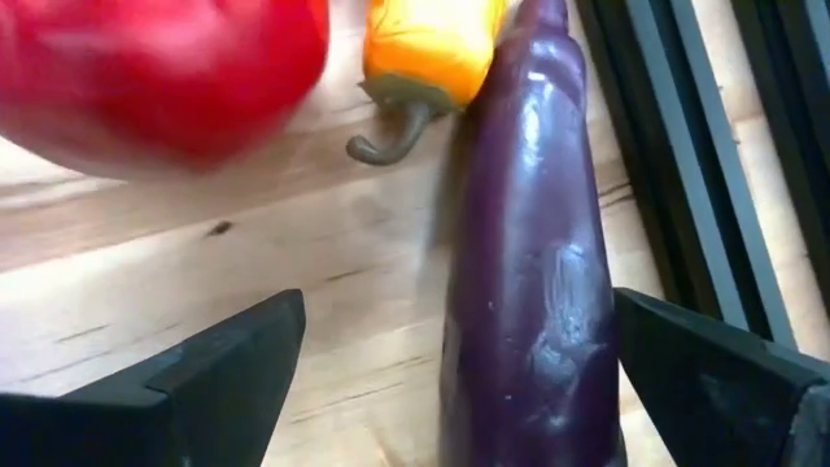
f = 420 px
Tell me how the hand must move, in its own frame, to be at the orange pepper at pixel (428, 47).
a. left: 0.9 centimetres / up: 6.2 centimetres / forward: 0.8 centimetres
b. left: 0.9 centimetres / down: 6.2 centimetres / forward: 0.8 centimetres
a
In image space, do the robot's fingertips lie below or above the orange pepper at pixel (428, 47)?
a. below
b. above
a
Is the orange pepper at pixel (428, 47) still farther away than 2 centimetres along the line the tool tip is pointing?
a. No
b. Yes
a
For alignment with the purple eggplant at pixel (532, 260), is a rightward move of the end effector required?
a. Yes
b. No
a
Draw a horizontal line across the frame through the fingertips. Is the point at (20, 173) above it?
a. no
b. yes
b
